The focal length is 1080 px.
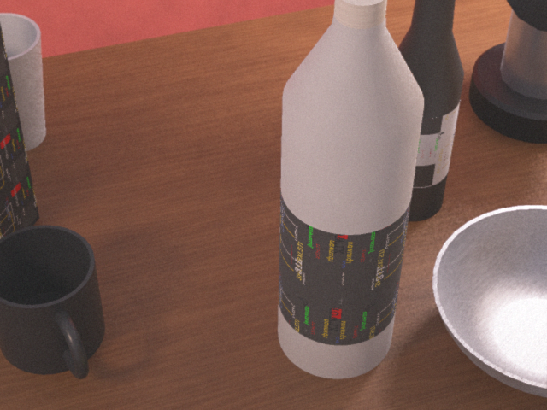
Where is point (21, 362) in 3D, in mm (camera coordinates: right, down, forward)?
(-186, 117, 803)

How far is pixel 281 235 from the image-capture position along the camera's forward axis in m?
0.75

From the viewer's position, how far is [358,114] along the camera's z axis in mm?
640

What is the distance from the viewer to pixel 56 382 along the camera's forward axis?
31.64 inches

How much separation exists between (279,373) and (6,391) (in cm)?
20.2

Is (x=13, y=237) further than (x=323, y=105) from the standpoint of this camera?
Yes

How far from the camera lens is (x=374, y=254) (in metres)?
0.72

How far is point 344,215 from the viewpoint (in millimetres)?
687

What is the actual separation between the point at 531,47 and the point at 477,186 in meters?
0.13

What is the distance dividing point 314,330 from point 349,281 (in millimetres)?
61

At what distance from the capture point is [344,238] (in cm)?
70.2

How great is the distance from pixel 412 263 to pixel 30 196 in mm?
320

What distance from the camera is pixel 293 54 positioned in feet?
3.59

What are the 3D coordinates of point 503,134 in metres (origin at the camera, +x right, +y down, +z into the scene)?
(0.213, -0.065, 1.002)

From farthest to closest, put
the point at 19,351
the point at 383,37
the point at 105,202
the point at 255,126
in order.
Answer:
1. the point at 255,126
2. the point at 105,202
3. the point at 19,351
4. the point at 383,37

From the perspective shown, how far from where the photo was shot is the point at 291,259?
2.438 ft

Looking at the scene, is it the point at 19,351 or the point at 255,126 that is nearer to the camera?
the point at 19,351

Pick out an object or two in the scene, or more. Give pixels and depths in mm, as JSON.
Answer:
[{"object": "bottle", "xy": [345, 194], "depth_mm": 674}]
